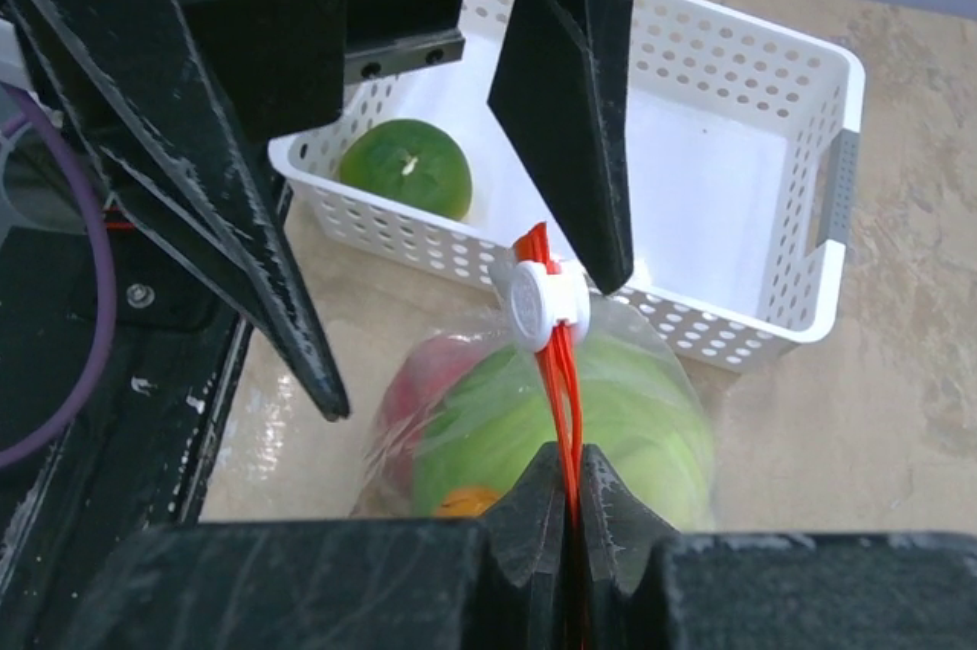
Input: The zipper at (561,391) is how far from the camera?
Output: 11.5 cm
